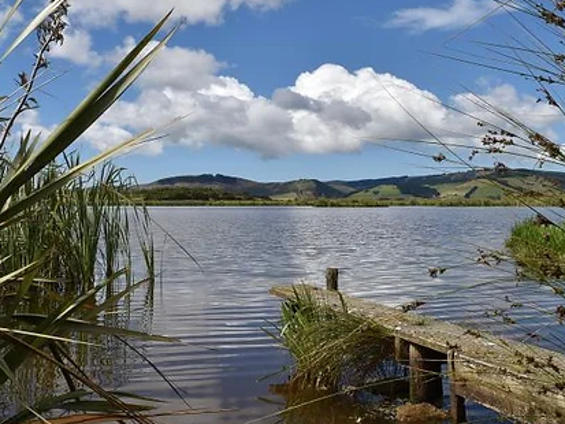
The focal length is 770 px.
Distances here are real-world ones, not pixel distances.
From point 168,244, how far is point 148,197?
900 inches

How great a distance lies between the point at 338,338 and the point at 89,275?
518cm

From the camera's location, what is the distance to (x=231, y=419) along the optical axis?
7.54m

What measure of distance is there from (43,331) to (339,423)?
477cm

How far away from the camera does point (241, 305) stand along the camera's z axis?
14756mm

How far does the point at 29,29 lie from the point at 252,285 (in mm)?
15026

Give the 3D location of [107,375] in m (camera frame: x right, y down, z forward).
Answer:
(-2.08, 1.95, 9.53)

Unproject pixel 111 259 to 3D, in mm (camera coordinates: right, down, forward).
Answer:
(-2755, 755, 12777)

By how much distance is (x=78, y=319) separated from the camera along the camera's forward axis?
3.63m

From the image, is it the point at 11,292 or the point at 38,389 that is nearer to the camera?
the point at 11,292

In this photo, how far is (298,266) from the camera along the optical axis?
23.4m

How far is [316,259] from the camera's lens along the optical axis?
26.3 m

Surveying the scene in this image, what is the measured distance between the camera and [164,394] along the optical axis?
28.2 feet

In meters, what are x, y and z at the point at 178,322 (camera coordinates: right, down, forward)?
(-1.70, 1.81, 13.02)

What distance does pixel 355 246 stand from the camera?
3303cm

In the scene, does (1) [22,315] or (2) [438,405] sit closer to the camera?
(1) [22,315]

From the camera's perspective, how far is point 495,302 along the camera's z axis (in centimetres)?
1111

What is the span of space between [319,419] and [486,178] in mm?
4761

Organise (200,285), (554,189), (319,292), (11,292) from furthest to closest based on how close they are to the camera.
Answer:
1. (200,285)
2. (319,292)
3. (11,292)
4. (554,189)

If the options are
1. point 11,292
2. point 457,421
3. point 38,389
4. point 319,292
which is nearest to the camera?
point 11,292

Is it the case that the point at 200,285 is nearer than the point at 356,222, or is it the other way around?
the point at 200,285

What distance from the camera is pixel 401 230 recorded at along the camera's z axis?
48840 millimetres

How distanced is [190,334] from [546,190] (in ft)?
30.0
